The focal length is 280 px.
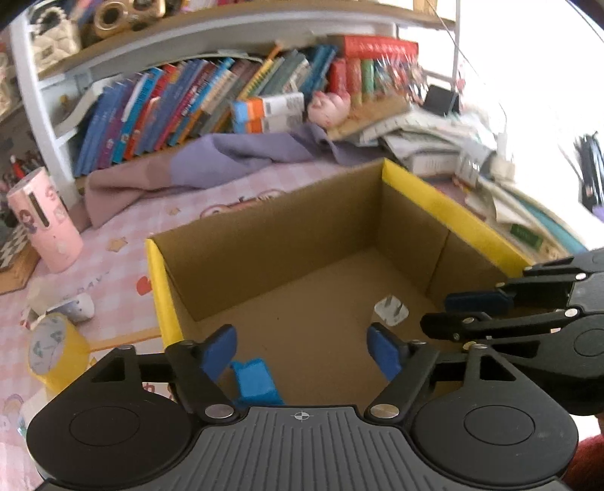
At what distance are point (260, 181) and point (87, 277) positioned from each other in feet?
1.107

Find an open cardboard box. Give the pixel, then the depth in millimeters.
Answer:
(453, 211), 213 millimeters

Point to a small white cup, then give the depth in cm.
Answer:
(77, 308), 26.2 cm

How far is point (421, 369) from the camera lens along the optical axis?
77mm

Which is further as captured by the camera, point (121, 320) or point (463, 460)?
point (121, 320)

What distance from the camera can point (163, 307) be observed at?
0.159 metres

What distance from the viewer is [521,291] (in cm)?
14.4

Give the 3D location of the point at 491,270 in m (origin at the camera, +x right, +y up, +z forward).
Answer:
(0.154, -0.008, 0.194)

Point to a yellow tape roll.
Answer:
(56, 351)

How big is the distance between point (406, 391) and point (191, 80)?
635 mm

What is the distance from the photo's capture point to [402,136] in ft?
1.481

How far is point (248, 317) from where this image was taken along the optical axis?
0.284 m

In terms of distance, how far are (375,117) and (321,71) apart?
181 millimetres

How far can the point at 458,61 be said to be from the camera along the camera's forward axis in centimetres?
47.6

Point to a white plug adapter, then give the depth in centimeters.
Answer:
(392,311), 24.7 centimeters

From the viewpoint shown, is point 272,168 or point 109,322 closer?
point 109,322

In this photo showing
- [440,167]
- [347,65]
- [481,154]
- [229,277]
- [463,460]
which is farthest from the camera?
[347,65]

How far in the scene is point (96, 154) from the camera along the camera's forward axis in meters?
0.496

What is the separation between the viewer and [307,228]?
27.3cm

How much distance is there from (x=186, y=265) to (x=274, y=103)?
0.431 m

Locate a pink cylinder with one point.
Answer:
[43, 223]

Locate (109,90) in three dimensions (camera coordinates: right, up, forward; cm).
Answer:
(-42.1, 36.9, 41.9)
